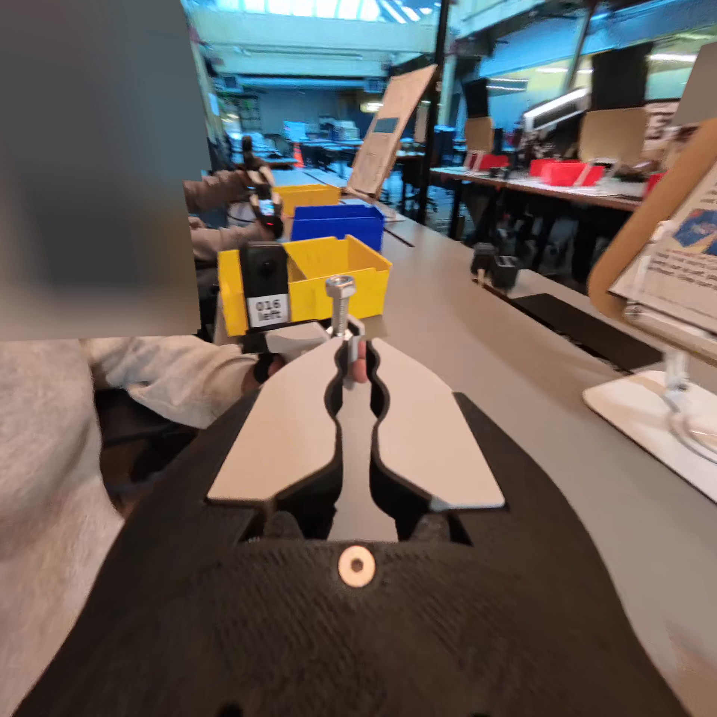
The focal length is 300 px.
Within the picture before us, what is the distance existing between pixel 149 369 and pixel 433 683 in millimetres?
438

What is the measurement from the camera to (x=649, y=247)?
1.017 ft

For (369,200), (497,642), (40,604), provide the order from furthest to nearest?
(369,200) → (40,604) → (497,642)

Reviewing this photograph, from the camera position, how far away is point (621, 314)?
32.9cm

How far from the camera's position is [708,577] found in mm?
242

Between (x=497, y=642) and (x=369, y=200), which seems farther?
(x=369, y=200)

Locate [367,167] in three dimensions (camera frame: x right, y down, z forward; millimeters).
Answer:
(37, -776, 1225)

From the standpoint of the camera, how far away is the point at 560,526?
61 millimetres

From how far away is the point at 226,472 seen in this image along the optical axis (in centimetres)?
7.0

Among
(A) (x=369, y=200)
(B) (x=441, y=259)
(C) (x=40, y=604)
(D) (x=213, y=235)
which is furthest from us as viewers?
(A) (x=369, y=200)

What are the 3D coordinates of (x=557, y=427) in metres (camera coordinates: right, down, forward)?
(0.242, 0.084, 0.366)

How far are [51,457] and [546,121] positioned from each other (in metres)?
2.520

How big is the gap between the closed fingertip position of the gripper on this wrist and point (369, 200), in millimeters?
1196

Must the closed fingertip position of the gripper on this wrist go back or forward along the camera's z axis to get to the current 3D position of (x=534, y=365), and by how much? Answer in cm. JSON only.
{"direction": "forward", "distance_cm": 31.8}

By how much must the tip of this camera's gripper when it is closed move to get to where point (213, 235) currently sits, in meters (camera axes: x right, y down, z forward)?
(-0.443, -0.367, 0.773)

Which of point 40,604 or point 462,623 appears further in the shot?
point 40,604

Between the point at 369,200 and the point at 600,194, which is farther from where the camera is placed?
the point at 600,194

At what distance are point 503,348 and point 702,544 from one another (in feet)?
0.995

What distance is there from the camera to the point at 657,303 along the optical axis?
296 millimetres

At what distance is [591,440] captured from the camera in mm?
352

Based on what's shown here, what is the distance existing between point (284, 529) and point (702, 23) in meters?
7.312

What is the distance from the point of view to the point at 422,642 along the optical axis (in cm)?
4.3

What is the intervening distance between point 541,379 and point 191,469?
0.477m

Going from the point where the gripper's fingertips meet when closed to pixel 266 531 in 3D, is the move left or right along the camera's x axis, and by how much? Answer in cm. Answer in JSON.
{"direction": "left", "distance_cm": 1.8}

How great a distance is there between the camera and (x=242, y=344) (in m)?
0.231

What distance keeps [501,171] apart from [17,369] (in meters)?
2.962

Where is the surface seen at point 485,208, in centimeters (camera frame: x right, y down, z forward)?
(112.3, -133.1, 266.4)
